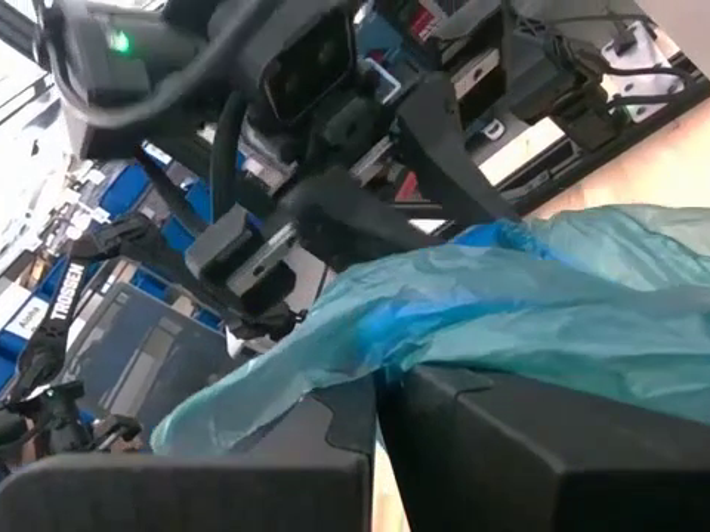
- distance camera to the spot at pixel (462,441) (m): 0.061
- the spot at pixel (479,215) depth estimate (m): 0.194
- the spot at pixel (508,316) range from camera (m): 0.086
- the spot at pixel (462,441) ↔ the spot at pixel (266,82) distance (m): 0.169
